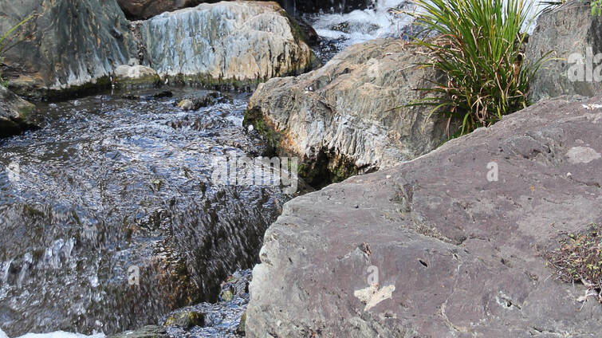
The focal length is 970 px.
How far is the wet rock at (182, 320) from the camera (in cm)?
631.6
